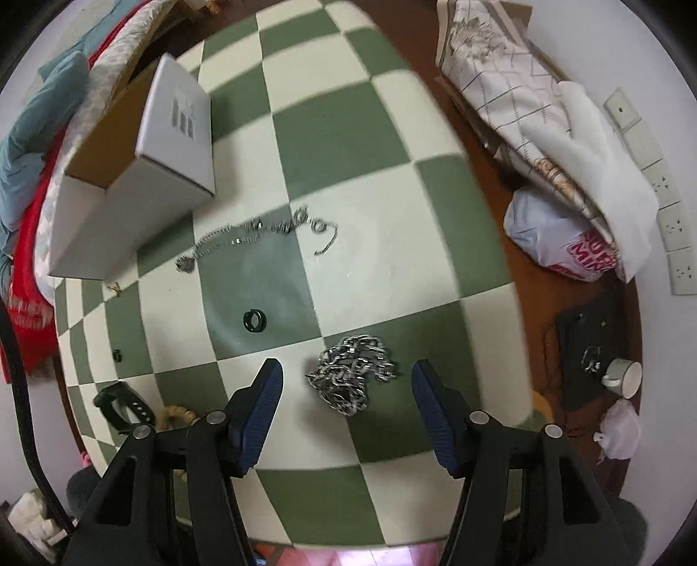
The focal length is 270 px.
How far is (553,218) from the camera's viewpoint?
0.391m

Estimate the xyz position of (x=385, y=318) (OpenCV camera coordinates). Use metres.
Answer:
(0.020, 0.012, 0.138)

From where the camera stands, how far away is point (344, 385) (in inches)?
5.53

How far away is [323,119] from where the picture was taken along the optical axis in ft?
0.490

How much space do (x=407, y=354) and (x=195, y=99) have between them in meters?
0.241

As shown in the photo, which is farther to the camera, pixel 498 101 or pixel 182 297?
pixel 498 101

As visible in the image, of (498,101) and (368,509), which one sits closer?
(368,509)

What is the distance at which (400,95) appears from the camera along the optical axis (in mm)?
140

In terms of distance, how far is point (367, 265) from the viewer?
141mm

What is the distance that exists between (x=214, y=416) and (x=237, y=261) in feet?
0.346

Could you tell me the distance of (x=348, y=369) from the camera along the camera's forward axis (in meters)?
0.141

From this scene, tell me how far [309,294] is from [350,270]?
0.026m

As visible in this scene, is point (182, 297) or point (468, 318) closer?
point (468, 318)

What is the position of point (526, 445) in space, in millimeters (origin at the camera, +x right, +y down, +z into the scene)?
(57, 48, 61)

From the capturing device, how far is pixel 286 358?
0.487 ft

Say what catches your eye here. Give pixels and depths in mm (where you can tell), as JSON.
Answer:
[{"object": "white box", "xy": [174, 126], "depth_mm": 120}, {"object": "plastic bag", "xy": [562, 244], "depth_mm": 383}, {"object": "bunched silver chain", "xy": [351, 375]}, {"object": "checkered table", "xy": [392, 131], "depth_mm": 140}]

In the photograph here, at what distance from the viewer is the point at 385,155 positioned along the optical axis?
14.1 cm

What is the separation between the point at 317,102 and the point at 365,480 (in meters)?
0.250
